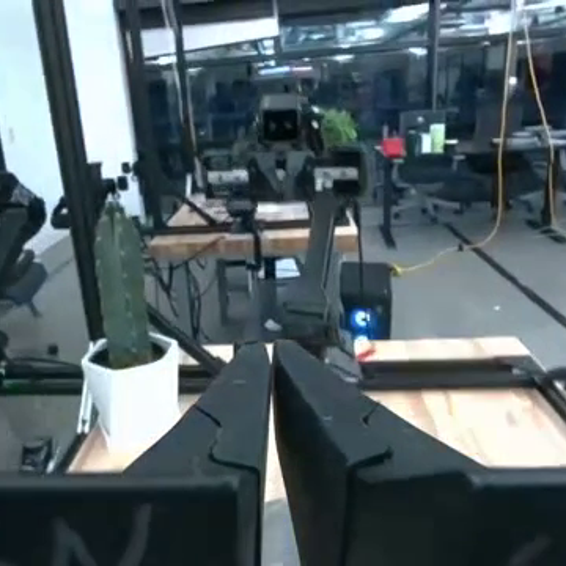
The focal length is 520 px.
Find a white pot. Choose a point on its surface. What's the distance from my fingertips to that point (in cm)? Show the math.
Where the fingertips would meet: at (280, 367), depth ~ 10.9 cm
White pot: at (135, 392), depth ~ 73.0 cm
Ahead = object depth - fingertip depth = 73.0 - 10.9 = 62.1 cm
Right of the fingertips ~ -14.5 cm
Down from the fingertips ~ 14.1 cm
Distance = sqrt(ahead**2 + right**2 + down**2) = sqrt(62.1**2 + (-14.5)**2 + 14.1**2) = 65.3 cm
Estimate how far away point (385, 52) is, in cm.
475.1
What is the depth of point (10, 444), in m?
2.237
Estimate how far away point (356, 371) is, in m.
0.892
